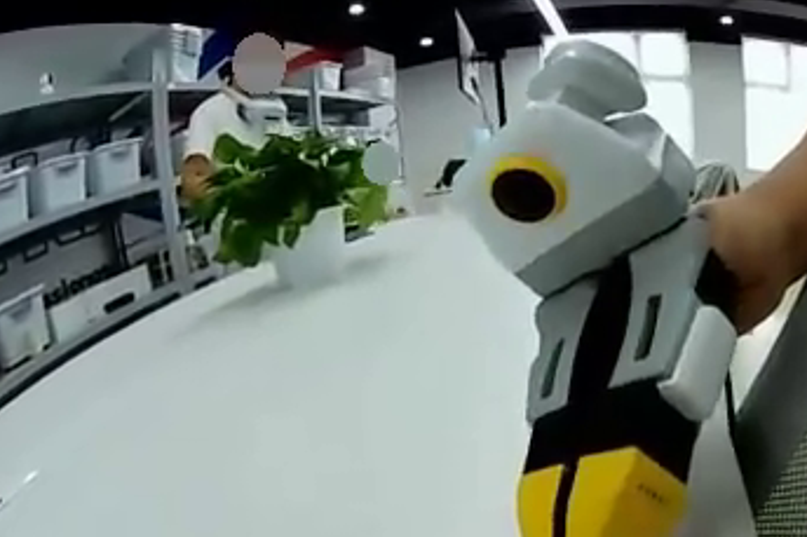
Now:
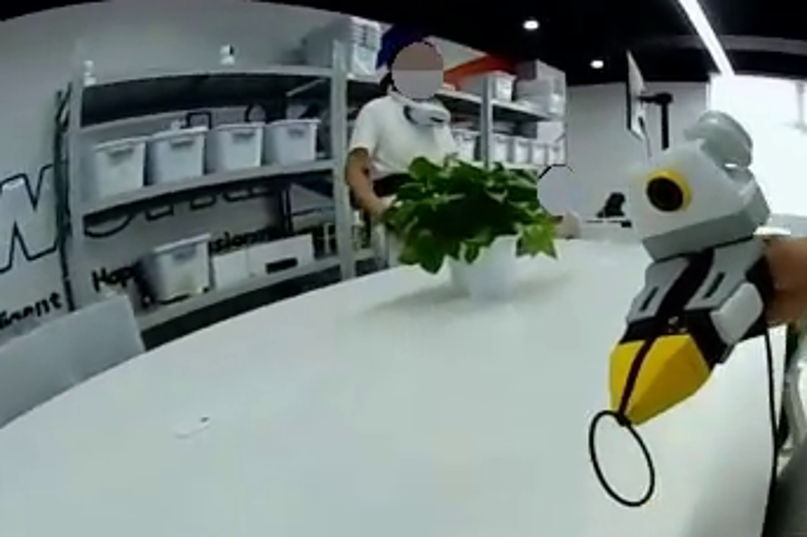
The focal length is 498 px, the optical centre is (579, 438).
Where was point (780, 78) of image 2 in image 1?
[615, 31]
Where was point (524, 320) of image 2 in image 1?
[355, 297]
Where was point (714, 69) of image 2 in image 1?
[546, 30]
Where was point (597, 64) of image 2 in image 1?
[426, 42]
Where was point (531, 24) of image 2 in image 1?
[356, 8]
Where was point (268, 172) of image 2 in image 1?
[93, 204]
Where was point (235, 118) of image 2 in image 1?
[60, 152]
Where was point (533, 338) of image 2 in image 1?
[365, 314]
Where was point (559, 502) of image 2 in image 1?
out of view
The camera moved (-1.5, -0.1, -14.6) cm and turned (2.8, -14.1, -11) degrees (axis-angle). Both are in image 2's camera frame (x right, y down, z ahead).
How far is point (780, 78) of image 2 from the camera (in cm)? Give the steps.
Same point in image 1: (615, 31)
Lens distortion: too large to triangulate
Estimated depth ≈ 415.8 cm
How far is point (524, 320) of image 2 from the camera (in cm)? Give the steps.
Same point in image 1: (355, 297)
Lens distortion: too large to triangulate
Estimated depth ≈ 81.8 cm
